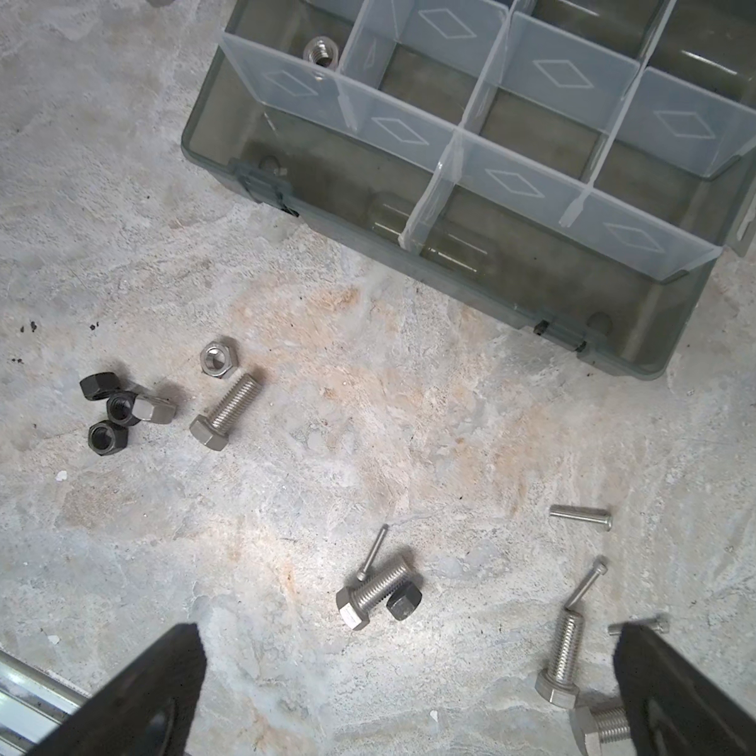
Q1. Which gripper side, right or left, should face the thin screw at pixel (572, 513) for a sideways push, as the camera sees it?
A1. right

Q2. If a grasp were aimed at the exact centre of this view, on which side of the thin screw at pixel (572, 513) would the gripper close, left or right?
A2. left

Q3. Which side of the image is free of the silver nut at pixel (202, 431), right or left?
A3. right

